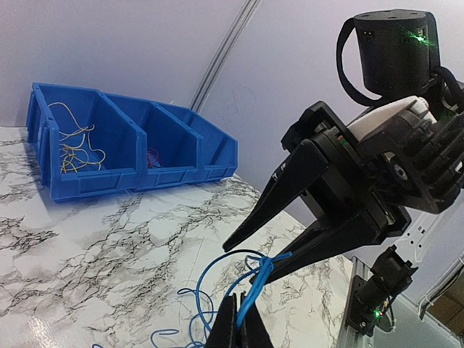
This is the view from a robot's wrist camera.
[request] Scanning this image right to left, as in Arabic, would you reach the marble after or before the centre?
[reply] after
[request] To separate the marble from the gripper, is it good advice to move the marble toward the camera image's right?
[reply] no
[request] If the camera pans left, does the blue plastic three-compartment bin seen at <113, 135> leave the frame later or earlier than whatever is at the centre right now?
[reply] later
